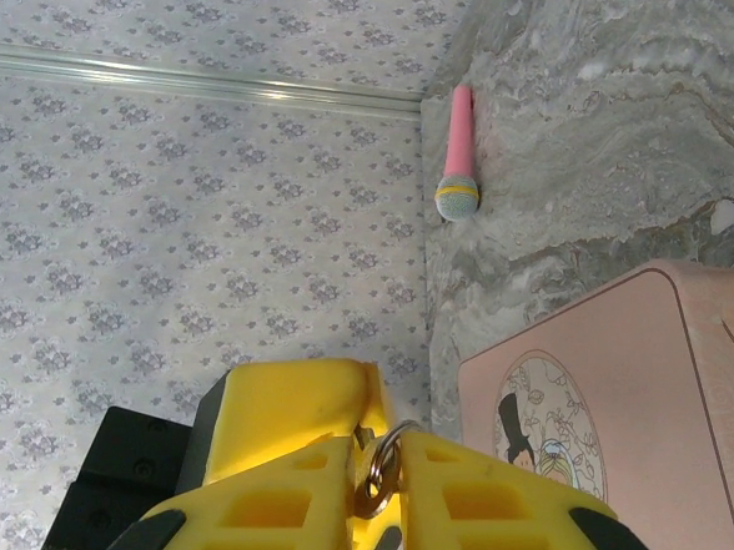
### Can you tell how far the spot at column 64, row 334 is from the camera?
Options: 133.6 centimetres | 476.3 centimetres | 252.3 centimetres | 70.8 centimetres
70.8 centimetres

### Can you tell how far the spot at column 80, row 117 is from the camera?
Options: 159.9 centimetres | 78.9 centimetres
78.9 centimetres

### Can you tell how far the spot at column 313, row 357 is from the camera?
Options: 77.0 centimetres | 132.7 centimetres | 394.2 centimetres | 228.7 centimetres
77.0 centimetres

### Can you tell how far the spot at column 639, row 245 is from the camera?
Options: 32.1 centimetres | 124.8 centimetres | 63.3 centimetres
32.1 centimetres

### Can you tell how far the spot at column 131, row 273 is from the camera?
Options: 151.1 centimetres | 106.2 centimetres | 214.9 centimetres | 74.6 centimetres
74.6 centimetres

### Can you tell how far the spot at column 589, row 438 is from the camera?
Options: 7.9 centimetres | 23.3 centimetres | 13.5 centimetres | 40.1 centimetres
23.3 centimetres

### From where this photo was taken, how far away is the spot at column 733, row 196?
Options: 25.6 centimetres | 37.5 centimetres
25.6 centimetres

